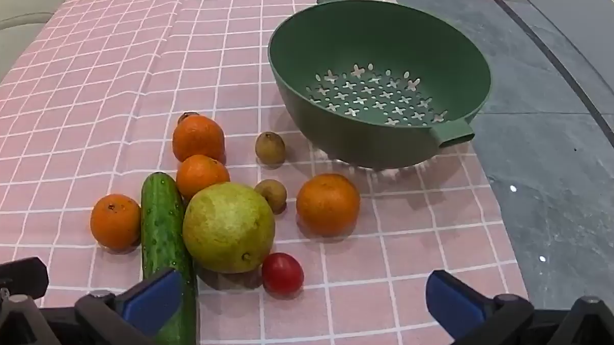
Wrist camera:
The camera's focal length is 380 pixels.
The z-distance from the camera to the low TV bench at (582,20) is 119.2 cm.
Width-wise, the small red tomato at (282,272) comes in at 2.9 cm.
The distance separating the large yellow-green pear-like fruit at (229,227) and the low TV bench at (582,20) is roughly 170.8 cm.
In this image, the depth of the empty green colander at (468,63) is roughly 33.3 cm.
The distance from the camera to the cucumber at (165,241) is 25.0 cm.
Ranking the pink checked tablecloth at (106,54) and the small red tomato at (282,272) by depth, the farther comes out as the pink checked tablecloth.
